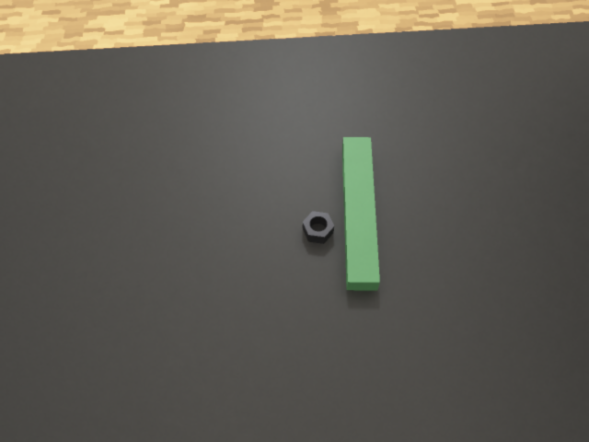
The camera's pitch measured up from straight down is 31°.
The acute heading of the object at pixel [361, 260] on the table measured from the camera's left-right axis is 89°.
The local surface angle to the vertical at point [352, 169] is 90°.
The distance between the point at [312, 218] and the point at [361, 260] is 6.2 centimeters.
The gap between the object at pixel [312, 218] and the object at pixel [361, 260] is 1.0 centimeters.
